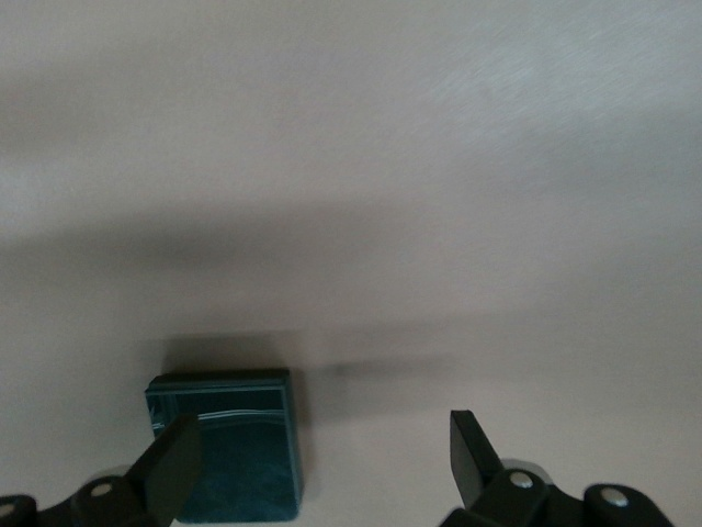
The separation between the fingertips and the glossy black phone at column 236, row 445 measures 0.078 meters.
